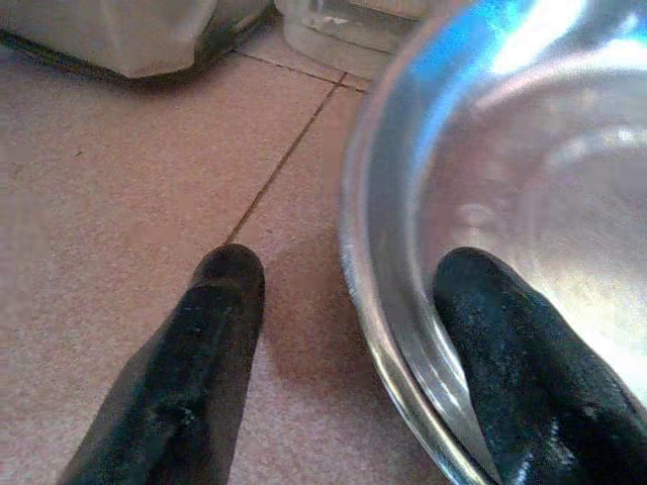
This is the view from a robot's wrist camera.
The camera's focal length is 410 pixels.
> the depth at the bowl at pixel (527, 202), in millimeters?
123 millimeters
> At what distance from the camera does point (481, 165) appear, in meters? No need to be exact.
0.13 meters
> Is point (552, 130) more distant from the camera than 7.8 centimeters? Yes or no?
yes
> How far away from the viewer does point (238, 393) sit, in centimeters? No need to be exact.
8 centimeters
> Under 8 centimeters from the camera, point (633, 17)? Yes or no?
no
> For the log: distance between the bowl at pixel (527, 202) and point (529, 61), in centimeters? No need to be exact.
5 centimeters
